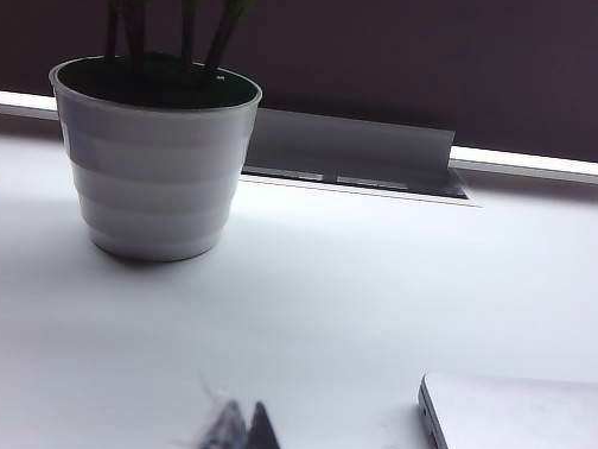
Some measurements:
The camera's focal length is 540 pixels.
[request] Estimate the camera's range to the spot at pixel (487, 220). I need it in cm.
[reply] About 59.2 centimetres
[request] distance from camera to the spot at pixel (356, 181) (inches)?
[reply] About 25.2 inches
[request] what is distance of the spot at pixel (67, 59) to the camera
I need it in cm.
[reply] About 67.4 centimetres
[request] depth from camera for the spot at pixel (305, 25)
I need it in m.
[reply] About 0.661 metres
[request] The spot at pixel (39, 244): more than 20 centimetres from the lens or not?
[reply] Yes
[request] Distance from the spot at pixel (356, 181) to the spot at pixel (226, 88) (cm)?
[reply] About 24.8 centimetres
